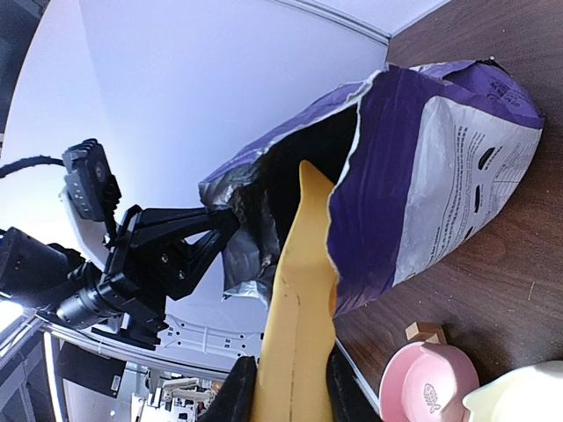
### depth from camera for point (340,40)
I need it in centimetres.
68.3cm

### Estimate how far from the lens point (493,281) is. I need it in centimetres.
26.2cm

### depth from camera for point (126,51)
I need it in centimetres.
58.3cm

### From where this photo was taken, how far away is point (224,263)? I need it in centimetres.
23.8cm

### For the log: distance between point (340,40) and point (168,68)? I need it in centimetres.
43.7cm

